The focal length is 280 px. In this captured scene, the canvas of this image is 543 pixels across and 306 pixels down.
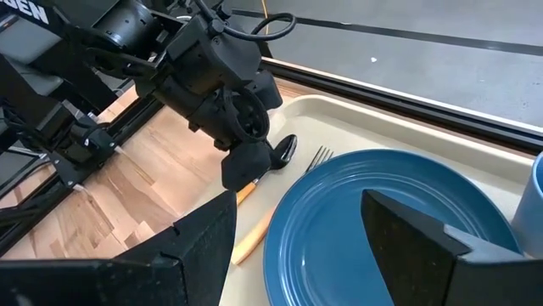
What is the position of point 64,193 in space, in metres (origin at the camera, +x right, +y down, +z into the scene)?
(-0.434, 0.083, 0.553)

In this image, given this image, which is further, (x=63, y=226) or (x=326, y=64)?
(x=326, y=64)

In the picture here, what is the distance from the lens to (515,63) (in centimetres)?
136.8

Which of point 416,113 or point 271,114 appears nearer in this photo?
point 416,113

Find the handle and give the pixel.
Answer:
[245, 192]

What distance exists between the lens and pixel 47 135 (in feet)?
1.580

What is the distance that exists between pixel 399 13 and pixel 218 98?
2052 mm

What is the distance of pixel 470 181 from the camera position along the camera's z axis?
0.291 metres

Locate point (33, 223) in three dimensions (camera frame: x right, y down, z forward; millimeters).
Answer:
(-479, 140, 534)

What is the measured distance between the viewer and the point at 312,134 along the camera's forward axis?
0.443 metres

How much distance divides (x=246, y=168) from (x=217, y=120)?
6.7cm

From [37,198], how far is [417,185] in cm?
68.2

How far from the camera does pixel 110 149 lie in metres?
0.574

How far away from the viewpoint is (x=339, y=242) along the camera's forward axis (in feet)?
1.073

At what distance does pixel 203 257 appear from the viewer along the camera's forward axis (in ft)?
0.225

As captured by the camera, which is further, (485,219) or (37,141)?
(37,141)

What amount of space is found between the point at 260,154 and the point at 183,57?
13.7cm

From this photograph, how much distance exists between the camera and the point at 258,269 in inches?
13.61
